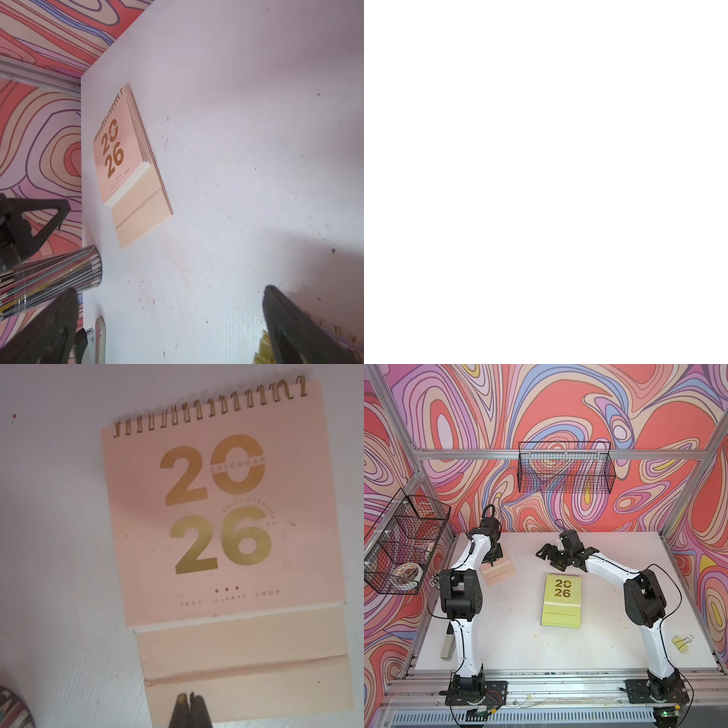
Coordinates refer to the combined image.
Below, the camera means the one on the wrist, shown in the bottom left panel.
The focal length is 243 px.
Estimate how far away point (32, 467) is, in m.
0.194
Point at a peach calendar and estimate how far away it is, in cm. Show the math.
Location: (225, 527)
Edges: (118, 566), (339, 541)
Apparent span = √((339 - 118)² + (566 - 541)²) = 222 px
Real span ≈ 14.8 cm
Distance from the camera = focal length · real span / apparent span = 243 · 14.8 / 222 = 16.2 cm
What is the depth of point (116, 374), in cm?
18.0
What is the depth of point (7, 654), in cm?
20.8
